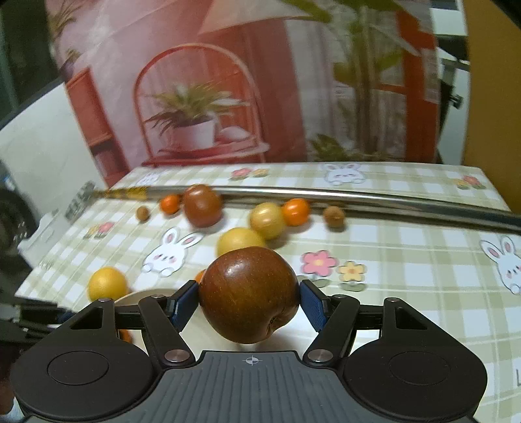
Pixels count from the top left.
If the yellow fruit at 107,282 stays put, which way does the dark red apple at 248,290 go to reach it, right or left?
Left
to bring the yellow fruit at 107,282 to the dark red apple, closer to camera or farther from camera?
Closer
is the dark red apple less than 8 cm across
Yes
